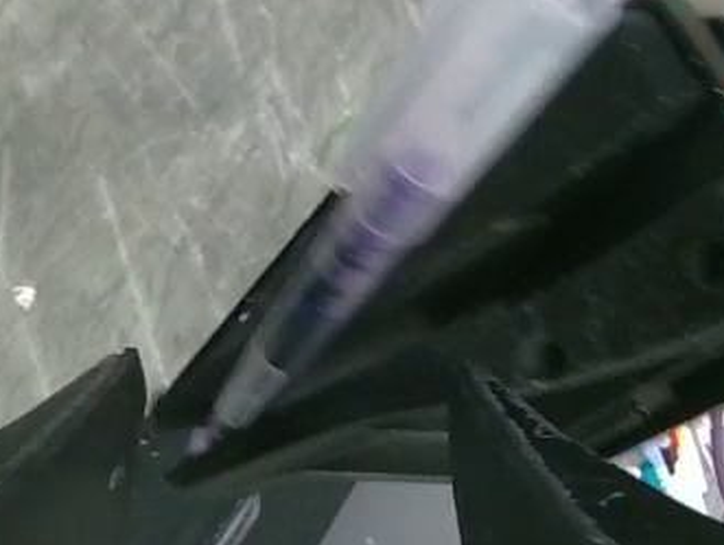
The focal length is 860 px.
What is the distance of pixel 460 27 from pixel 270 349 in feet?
0.24

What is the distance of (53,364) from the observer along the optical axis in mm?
325

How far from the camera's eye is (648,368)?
0.519 ft

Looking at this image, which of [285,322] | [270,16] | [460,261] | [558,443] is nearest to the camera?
[558,443]

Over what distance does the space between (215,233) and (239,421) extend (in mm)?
232

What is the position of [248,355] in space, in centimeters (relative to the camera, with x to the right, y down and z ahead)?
(-2.1, 1.5, 15.4)

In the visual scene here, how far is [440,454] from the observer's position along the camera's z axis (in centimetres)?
19.5

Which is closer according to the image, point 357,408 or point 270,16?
point 357,408

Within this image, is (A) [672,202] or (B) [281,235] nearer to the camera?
(A) [672,202]

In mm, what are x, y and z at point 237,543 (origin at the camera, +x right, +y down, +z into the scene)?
(-56, 122, 382)

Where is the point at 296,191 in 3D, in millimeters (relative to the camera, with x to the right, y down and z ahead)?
(-33, -40, 426)

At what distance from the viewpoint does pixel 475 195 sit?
158 millimetres

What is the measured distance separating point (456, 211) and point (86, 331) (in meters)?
0.22

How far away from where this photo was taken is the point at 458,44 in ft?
0.29

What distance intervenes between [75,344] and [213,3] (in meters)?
0.17

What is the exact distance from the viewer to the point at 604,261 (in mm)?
146

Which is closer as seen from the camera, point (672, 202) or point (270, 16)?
point (672, 202)

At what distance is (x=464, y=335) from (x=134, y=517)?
0.776 feet

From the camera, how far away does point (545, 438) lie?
10.6 centimetres

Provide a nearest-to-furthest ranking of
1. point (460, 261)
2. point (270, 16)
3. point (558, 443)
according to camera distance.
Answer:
point (558, 443)
point (460, 261)
point (270, 16)

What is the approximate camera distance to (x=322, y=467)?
0.18 metres

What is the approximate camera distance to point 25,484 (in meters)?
0.09
